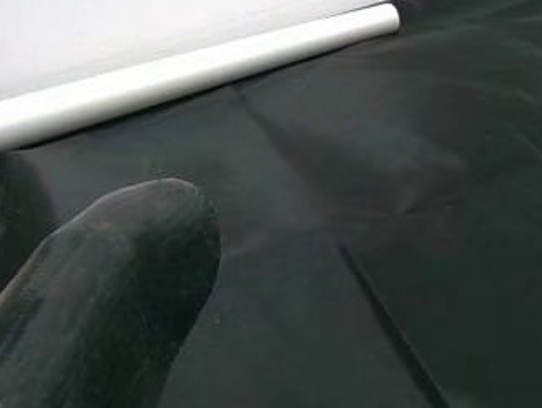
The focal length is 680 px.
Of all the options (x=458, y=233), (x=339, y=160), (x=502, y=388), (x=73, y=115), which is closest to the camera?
(x=502, y=388)

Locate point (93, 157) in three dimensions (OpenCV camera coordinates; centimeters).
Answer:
(-12.4, -3.4, 49.6)

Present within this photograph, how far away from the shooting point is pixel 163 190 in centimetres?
9.1

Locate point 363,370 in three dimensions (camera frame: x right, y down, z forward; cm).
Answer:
(3.5, 6.3, 25.5)

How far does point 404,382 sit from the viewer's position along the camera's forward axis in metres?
0.24

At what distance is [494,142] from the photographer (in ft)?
1.24

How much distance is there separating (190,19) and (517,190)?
360 mm

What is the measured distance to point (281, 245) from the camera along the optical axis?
34.1cm

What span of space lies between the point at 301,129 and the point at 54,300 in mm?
394

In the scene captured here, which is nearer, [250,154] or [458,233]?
[458,233]

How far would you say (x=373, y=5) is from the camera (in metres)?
0.62

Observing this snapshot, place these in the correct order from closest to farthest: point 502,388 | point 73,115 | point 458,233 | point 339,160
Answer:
point 502,388
point 458,233
point 339,160
point 73,115

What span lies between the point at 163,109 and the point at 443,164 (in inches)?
10.12

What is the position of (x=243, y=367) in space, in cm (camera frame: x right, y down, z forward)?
(-1.0, 6.4, 27.4)

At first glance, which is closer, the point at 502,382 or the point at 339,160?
the point at 502,382

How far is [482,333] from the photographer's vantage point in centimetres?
25.4

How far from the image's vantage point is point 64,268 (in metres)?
0.07

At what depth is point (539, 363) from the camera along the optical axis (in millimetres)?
234

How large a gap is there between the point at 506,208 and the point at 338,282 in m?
0.09

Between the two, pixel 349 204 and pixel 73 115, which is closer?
pixel 349 204

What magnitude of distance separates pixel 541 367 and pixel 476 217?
10.0 cm

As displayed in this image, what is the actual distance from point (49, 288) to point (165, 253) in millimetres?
19

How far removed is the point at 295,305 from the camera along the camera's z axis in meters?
0.30
